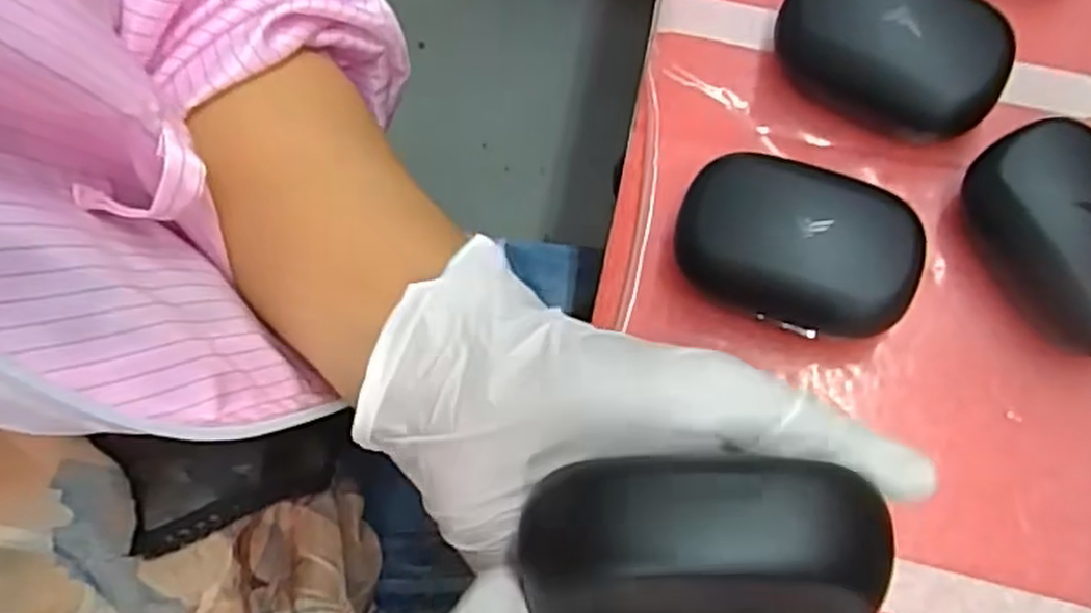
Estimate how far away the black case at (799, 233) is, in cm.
29.7
